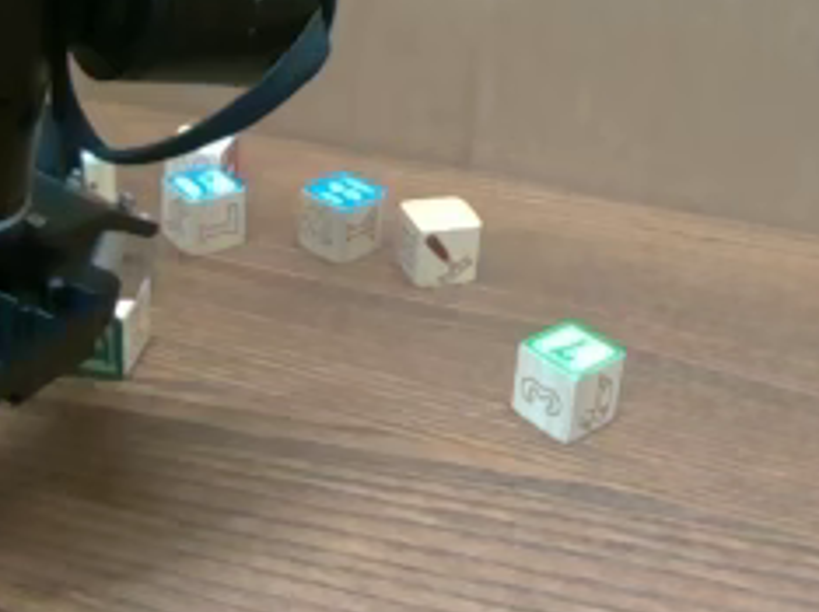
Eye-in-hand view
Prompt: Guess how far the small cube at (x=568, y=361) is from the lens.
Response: 16.5 in, roughly.

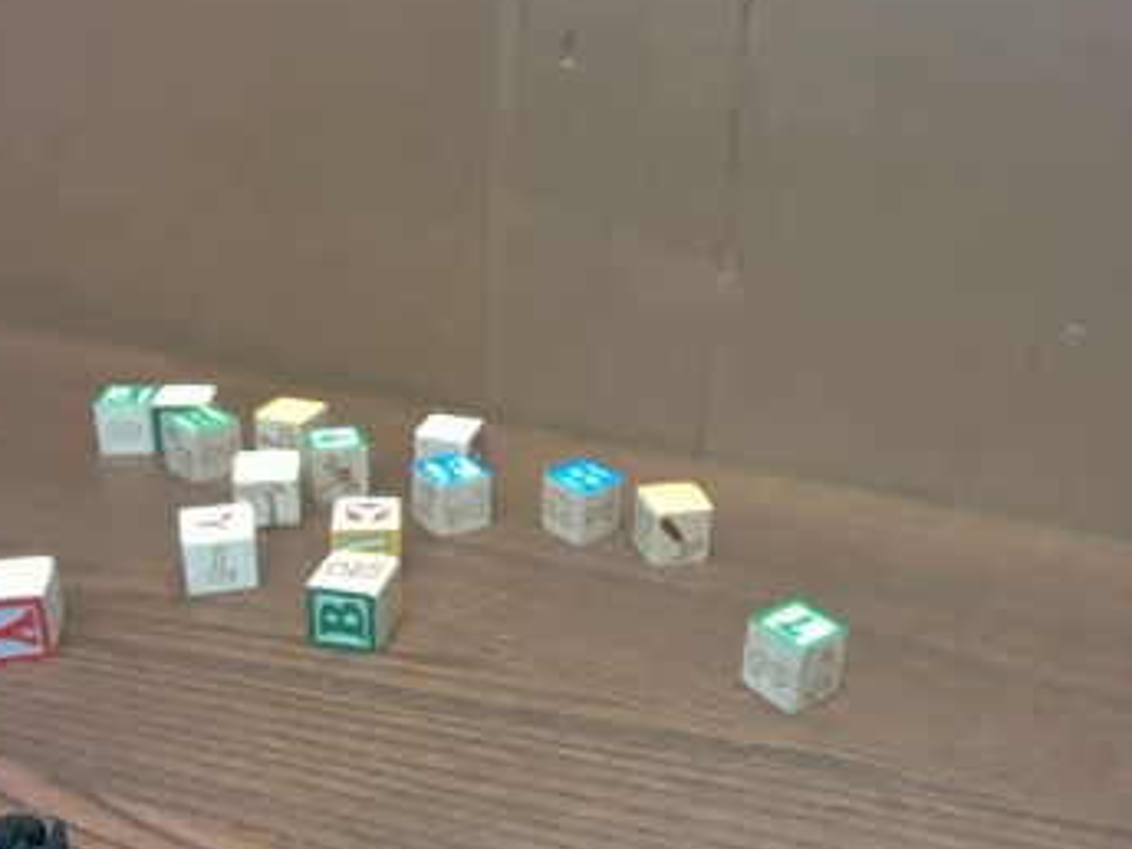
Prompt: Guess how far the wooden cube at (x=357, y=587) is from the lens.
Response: 17.1 in, roughly.

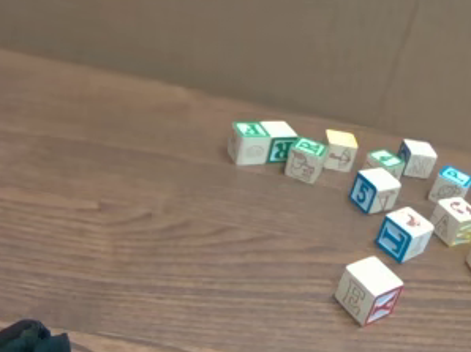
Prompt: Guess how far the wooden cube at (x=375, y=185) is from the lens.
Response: 18.0 in, roughly.

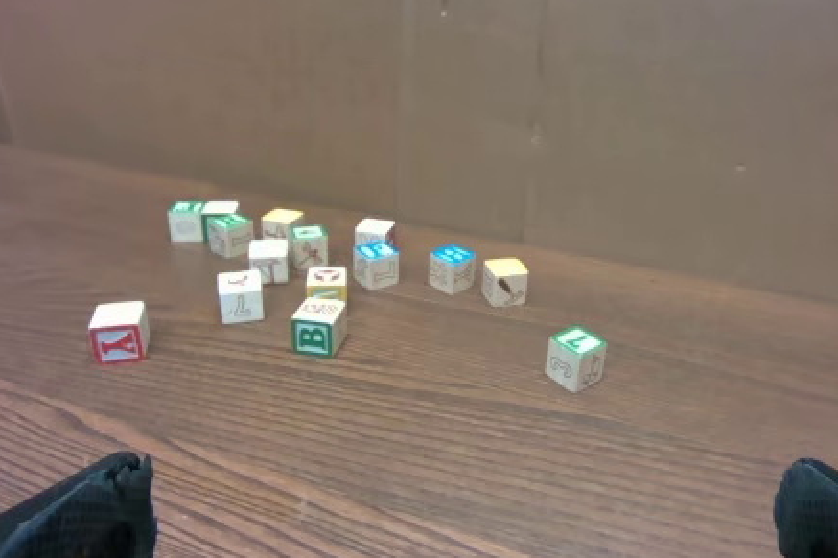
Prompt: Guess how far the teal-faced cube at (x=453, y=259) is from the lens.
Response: 21.0 in, roughly.

